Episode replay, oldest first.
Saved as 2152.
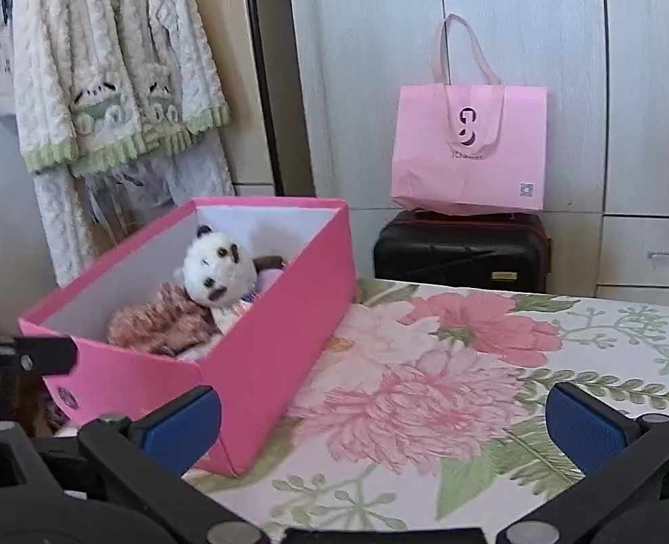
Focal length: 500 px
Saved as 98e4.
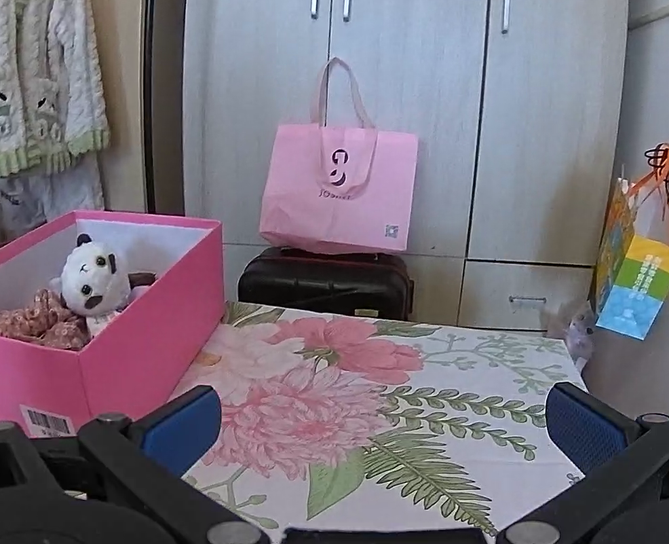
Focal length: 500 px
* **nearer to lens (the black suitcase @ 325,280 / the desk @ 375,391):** the desk
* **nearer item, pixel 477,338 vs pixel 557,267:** pixel 477,338
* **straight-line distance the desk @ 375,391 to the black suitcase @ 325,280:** 23.3 inches
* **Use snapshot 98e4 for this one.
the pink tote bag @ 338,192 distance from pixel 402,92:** 10.9 inches
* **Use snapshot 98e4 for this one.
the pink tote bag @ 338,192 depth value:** 41.3 inches
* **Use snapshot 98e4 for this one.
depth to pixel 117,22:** 46.2 inches
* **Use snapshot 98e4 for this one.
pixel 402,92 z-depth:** 42.4 inches
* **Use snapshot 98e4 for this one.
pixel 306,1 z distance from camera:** 40.3 inches
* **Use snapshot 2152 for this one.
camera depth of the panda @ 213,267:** 18.4 inches
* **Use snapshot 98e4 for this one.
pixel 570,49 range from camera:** 38.9 inches
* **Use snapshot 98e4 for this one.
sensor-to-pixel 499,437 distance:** 15.2 inches
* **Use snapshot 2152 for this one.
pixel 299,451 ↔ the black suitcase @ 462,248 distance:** 26.9 inches
